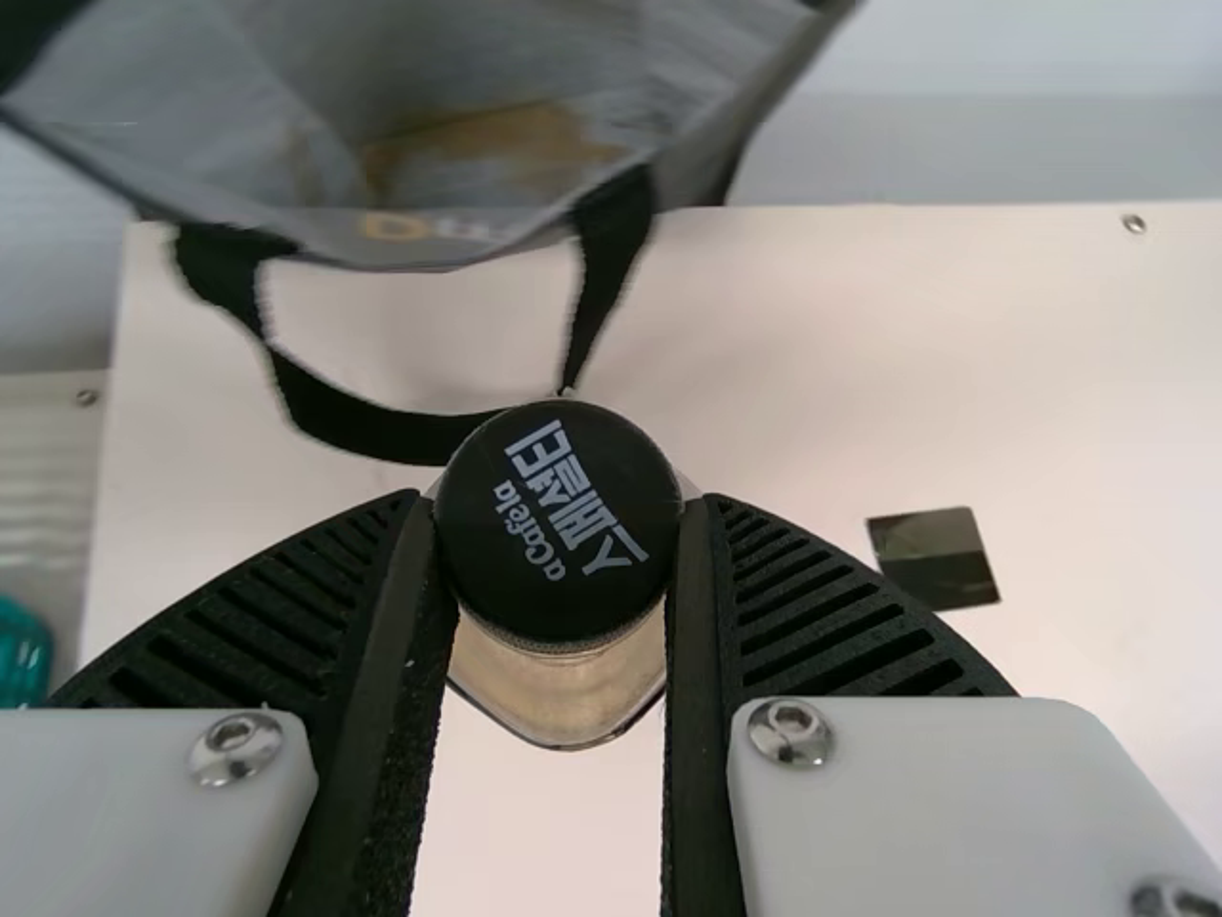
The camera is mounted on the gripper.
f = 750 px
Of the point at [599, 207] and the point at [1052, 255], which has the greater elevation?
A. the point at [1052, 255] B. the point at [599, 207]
B

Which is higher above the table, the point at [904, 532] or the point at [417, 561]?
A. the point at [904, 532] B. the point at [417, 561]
B

